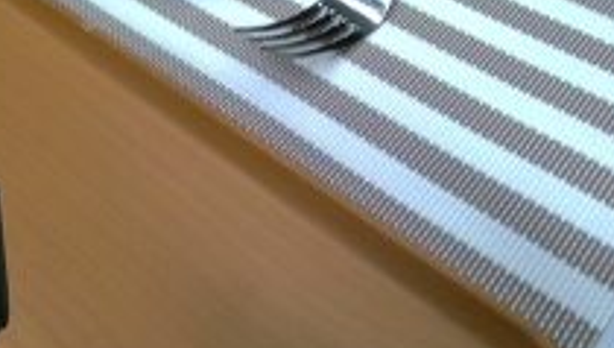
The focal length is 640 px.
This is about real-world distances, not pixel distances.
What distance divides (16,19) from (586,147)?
7.86 inches

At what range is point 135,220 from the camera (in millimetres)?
180

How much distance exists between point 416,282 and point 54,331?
0.313 feet

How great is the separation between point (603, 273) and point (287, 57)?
0.377ft

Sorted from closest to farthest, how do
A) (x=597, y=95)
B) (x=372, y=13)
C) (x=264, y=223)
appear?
1. (x=264, y=223)
2. (x=597, y=95)
3. (x=372, y=13)

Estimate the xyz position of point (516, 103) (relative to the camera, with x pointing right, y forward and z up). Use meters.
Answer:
(0.064, 0.204, 0.022)

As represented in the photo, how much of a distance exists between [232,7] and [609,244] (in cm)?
14.4

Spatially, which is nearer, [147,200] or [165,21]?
[147,200]

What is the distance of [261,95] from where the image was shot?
208mm

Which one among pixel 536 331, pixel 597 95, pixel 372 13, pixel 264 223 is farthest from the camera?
pixel 372 13

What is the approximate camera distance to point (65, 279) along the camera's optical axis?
17.1 centimetres

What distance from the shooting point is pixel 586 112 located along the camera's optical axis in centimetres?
20.1

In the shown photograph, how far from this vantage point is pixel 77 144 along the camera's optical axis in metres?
0.196

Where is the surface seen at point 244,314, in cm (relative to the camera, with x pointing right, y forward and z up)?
(-1.7, 16.5, -3.6)

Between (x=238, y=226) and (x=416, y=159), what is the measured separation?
57 mm

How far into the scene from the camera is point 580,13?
0.733 ft

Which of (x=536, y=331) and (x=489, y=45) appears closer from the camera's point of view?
(x=536, y=331)

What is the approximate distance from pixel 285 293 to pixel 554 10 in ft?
0.453

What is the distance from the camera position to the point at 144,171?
0.621 feet

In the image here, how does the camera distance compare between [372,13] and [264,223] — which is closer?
[264,223]

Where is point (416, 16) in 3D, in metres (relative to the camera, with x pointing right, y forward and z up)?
(0.038, 0.225, 0.055)

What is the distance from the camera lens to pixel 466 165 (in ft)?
0.629

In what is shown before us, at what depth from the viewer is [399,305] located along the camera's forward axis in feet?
0.541
